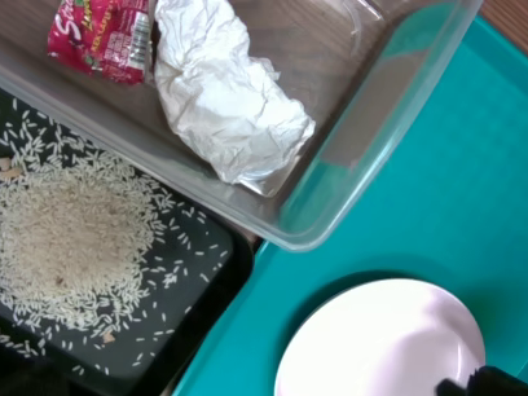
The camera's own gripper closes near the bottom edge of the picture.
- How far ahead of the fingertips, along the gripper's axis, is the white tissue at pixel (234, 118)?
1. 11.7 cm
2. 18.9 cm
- 2
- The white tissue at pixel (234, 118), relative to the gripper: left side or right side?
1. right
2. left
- 2
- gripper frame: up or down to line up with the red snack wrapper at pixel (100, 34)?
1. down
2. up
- 2
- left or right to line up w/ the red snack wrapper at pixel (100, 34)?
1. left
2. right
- 1
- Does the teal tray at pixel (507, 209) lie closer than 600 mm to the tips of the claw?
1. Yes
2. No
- 1
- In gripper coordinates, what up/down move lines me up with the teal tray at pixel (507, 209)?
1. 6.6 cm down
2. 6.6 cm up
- 1
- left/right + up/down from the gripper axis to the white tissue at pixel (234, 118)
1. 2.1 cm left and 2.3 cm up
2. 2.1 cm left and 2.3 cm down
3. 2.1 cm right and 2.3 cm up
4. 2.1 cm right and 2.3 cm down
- 1
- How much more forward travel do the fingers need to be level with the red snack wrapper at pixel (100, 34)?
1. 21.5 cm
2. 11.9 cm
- 1
